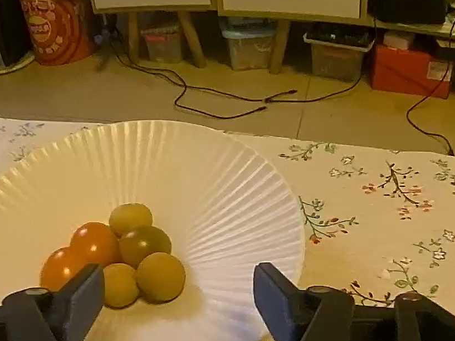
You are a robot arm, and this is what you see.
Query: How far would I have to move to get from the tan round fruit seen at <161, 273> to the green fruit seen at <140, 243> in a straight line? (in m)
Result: 0.03 m
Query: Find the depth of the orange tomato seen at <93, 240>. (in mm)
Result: 235 mm
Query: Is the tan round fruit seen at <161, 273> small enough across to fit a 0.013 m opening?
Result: nope
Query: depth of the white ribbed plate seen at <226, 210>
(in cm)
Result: 26 cm
